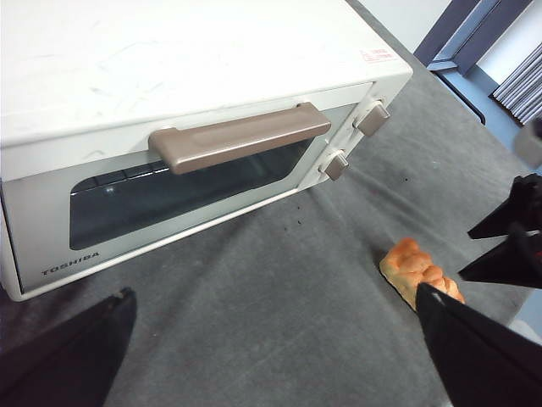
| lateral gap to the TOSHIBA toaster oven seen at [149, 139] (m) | 0.07 left |
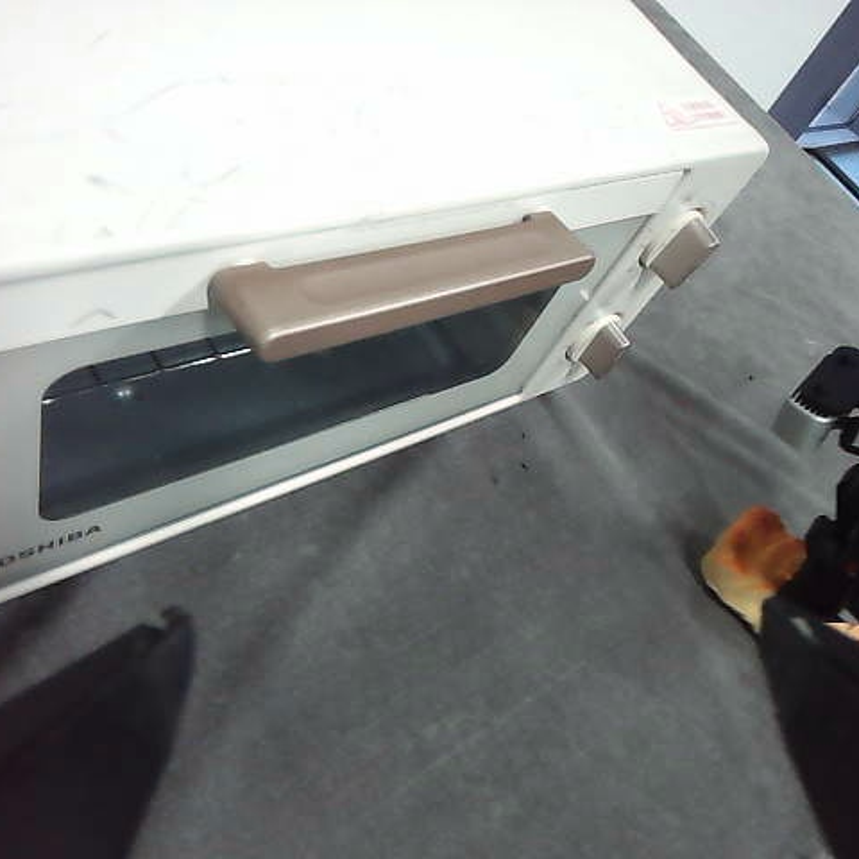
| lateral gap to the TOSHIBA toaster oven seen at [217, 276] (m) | 0.07 left |
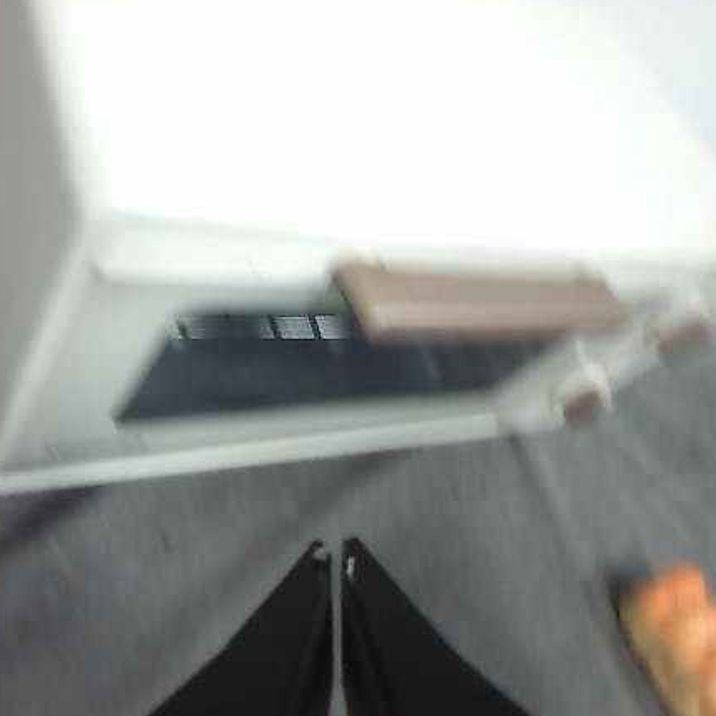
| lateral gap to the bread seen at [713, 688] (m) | 0.21 right |
